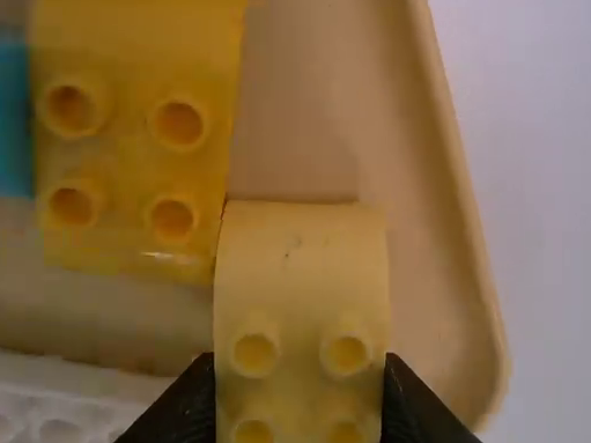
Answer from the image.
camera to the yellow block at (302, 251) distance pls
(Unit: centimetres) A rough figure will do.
Around 8 centimetres.
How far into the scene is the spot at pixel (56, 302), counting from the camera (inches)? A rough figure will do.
4 inches or so.
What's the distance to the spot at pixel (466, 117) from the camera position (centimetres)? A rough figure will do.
Around 10 centimetres.
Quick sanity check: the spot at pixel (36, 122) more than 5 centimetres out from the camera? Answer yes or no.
yes
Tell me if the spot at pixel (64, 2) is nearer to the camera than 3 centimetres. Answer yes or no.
no
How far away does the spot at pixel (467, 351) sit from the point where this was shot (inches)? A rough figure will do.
Roughly 5 inches.
